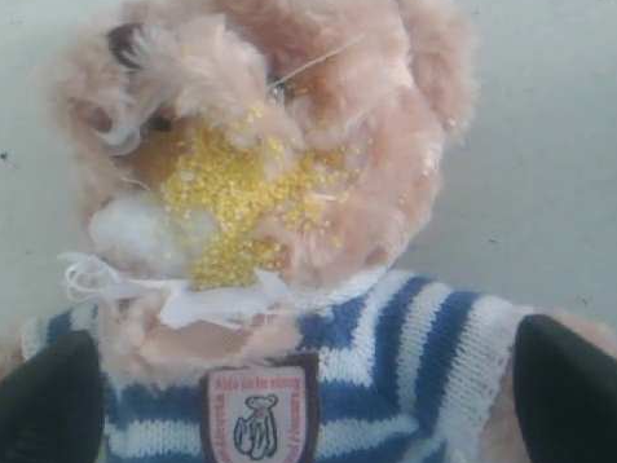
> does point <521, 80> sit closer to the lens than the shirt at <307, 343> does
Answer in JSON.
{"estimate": false}
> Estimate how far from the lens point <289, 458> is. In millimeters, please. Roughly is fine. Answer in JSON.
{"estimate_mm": 167}
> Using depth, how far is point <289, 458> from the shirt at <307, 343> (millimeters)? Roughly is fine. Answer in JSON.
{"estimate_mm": 29}
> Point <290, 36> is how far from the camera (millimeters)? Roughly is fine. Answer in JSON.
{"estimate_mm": 166}
